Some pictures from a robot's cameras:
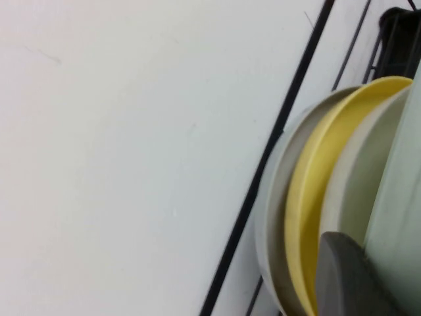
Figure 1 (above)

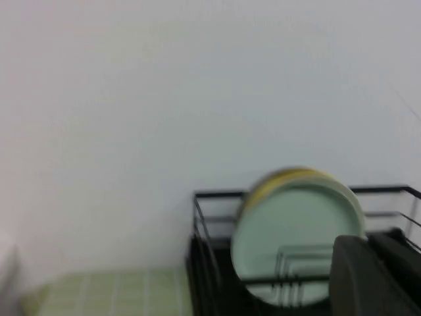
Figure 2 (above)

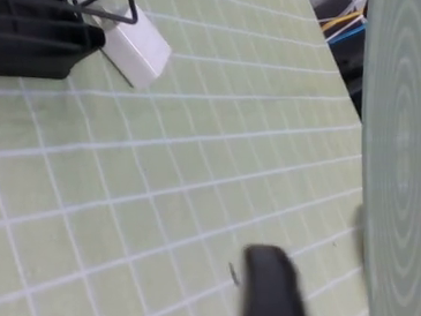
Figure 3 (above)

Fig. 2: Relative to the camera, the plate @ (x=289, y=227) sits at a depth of 612 millimeters.
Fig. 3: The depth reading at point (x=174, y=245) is 525 millimeters.
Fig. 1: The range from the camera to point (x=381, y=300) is 77 millimeters.
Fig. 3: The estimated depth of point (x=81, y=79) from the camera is 521 millimeters.
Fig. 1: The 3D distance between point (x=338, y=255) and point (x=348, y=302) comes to 21 millimeters.
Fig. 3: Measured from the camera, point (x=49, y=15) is 473 millimeters away.
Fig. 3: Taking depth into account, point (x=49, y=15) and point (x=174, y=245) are 192 millimeters apart.
